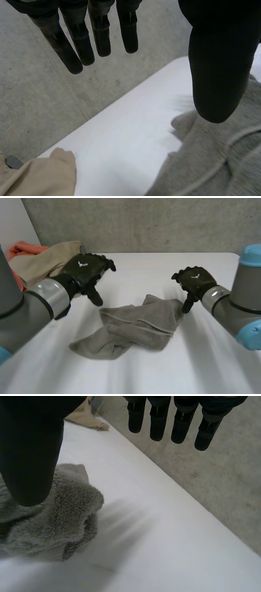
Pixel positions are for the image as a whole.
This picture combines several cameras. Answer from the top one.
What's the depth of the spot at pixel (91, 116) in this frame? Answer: 0.730 m
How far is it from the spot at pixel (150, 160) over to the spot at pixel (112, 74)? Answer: 0.507 m
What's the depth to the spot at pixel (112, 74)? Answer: 0.776 m
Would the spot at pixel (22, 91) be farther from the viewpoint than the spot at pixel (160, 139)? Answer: yep
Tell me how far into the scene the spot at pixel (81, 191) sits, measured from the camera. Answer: 0.355 m
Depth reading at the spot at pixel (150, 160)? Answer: 0.352 m
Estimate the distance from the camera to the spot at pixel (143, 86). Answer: 0.803 m
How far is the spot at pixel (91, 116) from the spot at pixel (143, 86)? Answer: 0.283 m
